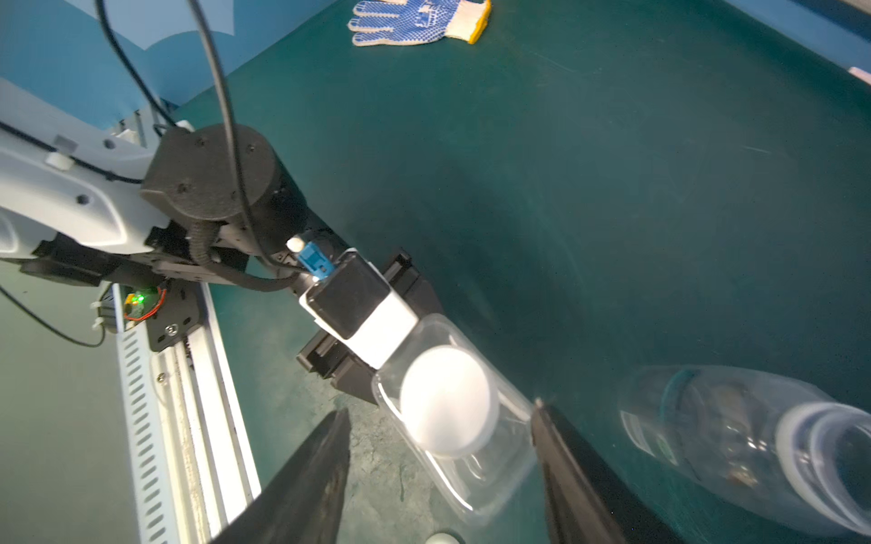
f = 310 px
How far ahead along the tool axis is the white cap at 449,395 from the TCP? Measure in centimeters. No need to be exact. 3
